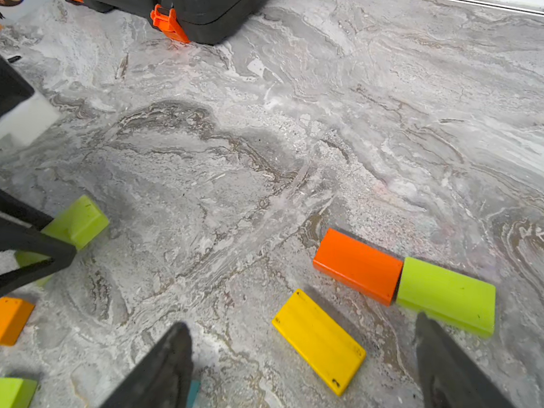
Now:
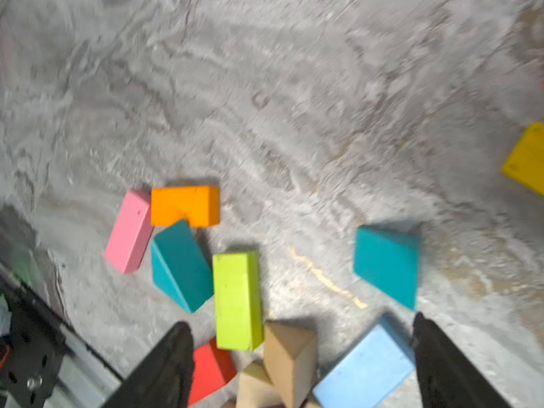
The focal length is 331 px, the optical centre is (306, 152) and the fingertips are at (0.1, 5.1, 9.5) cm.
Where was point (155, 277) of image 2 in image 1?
out of view
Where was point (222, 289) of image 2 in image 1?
out of view
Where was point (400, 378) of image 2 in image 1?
out of view
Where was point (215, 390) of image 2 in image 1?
out of view
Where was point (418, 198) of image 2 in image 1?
[208, 343]
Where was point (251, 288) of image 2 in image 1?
out of view
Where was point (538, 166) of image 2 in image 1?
[293, 322]
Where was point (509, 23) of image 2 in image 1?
[303, 219]
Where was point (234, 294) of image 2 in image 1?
out of view
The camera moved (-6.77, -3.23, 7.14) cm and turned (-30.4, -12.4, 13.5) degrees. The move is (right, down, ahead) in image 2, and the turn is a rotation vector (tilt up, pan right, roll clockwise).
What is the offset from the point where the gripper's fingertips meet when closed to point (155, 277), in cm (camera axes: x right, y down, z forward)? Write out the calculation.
In image 1: out of view, so can't triangulate
Depth ≈ 24.1 cm
Right of the camera ≈ -11.0 cm
Down from the camera ≈ 8.5 cm
From the fingertips = (right, down, depth) − fingertips = (-11.0, 8.5, 24.1) − (0.1, 5.1, 9.5) = (-11.1, 3.4, 14.6) cm
Between the fingers? no
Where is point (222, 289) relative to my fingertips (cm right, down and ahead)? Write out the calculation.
In image 1: out of view, so can't triangulate
Depth ≈ 23.6 cm
Right of the camera ≈ -6.0 cm
Down from the camera ≈ 9.1 cm
From the fingertips = (right, down, depth) − fingertips = (-6.0, 9.1, 23.6) − (0.1, 5.1, 9.5) = (-6.1, 4.0, 14.1) cm
Between the fingers? no
